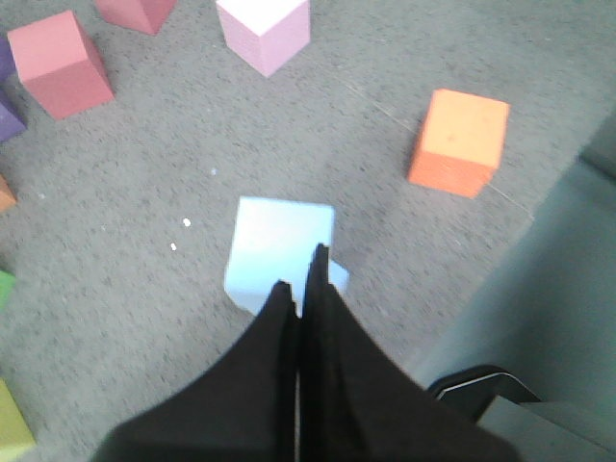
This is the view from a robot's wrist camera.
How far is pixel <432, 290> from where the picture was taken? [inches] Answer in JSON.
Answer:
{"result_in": 15.3}
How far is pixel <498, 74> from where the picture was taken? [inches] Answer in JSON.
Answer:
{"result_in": 18.5}
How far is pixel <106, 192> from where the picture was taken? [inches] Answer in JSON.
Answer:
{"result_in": 17.0}
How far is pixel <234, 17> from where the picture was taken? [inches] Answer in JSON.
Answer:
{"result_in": 16.9}
